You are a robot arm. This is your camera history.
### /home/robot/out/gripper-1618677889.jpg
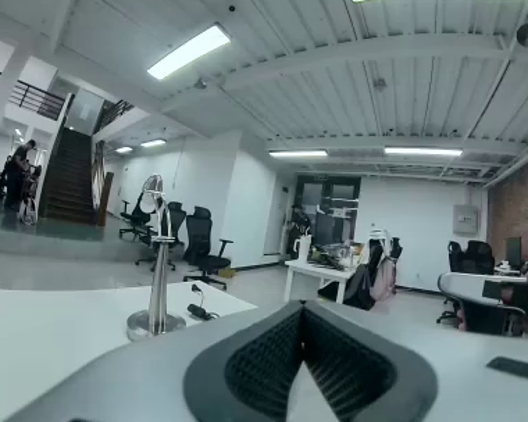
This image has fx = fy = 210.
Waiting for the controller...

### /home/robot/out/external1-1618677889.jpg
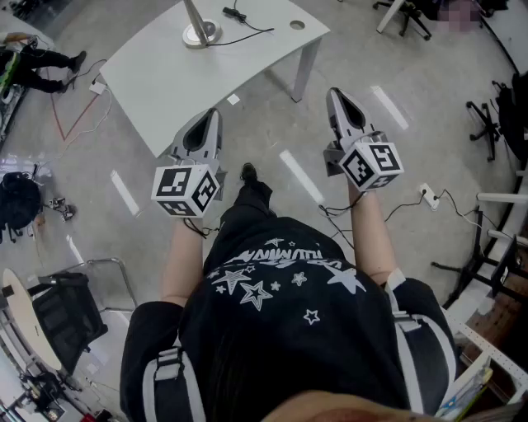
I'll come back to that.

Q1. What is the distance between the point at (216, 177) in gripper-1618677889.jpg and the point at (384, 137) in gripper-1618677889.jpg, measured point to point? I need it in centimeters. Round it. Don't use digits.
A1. three hundred twenty-four centimetres

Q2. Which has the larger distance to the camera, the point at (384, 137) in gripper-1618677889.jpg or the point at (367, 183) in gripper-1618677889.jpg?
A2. the point at (367, 183) in gripper-1618677889.jpg

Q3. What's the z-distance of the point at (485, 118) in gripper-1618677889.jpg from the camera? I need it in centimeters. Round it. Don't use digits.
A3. one hundred seventy-eight centimetres

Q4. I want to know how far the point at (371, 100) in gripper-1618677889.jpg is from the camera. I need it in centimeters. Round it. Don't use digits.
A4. two hundred thirty-six centimetres

